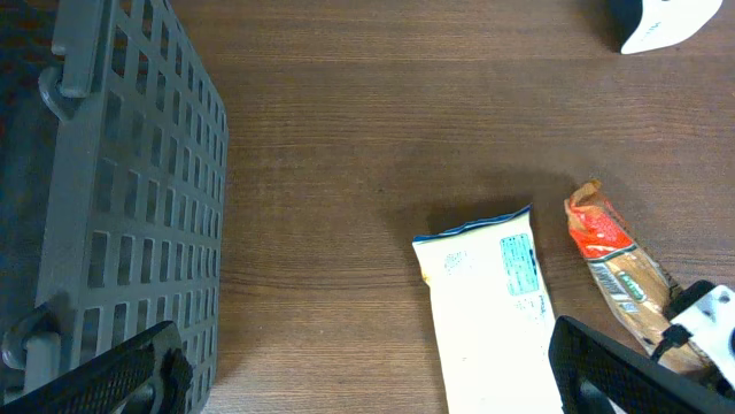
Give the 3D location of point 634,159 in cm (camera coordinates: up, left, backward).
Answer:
(5.8, -31.0, -43.3)

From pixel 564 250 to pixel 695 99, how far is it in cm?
25.1

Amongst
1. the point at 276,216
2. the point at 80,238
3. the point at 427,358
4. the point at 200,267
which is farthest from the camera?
the point at 276,216

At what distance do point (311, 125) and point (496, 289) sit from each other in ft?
0.902

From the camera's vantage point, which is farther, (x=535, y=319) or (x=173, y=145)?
(x=535, y=319)

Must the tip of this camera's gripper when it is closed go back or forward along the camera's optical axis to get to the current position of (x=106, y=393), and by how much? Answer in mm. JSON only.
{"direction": "back", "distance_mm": 26}

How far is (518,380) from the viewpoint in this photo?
373 millimetres

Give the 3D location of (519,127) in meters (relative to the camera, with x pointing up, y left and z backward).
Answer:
(0.096, -0.177, -0.441)

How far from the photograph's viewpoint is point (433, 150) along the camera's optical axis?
437 mm

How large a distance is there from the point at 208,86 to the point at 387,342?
31.7 cm

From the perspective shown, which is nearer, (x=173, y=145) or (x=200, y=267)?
(x=173, y=145)

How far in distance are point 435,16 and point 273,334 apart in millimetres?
425

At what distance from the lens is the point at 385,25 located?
46.4 centimetres

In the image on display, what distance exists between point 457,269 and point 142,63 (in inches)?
12.47

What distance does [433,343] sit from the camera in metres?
0.401

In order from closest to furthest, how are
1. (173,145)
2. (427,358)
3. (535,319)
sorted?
(173,145) → (535,319) → (427,358)

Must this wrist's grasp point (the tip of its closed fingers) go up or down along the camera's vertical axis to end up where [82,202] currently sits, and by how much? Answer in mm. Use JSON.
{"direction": "up", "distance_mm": 36}

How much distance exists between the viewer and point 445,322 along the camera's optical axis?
38.3 cm

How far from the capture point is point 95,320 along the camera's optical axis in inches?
7.26

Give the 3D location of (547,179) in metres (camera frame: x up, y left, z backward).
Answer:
(0.033, -0.204, -0.430)

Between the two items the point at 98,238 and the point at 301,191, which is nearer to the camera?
the point at 98,238

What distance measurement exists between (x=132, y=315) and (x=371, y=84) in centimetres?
34.6

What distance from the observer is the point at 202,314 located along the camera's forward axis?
0.352m

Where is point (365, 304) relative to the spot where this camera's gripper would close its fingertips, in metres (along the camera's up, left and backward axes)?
(-0.071, 0.004, -0.313)

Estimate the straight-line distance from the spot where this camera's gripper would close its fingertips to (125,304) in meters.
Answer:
0.182

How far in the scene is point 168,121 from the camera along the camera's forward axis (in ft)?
0.865

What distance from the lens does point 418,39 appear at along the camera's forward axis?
461 mm
